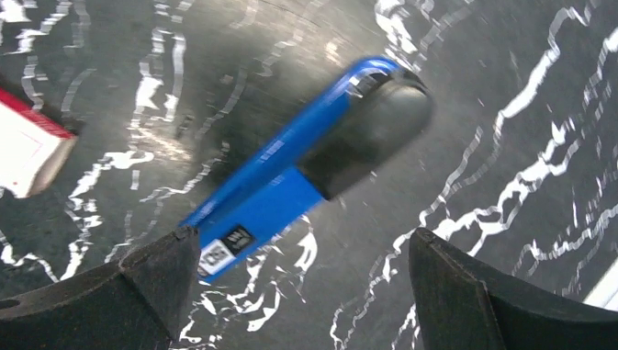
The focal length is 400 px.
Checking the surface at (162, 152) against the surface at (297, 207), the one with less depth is the surface at (297, 207).
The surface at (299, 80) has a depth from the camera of twenty-one centimetres.
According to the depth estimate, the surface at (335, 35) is twenty-one centimetres from the camera.
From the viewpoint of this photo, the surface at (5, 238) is twenty-two centimetres away.
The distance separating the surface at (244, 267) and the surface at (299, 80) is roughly twelve centimetres.
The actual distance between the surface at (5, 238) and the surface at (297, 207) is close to sixteen centimetres.
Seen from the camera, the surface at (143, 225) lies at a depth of twenty-three centimetres.
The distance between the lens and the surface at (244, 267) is twenty-four centimetres.
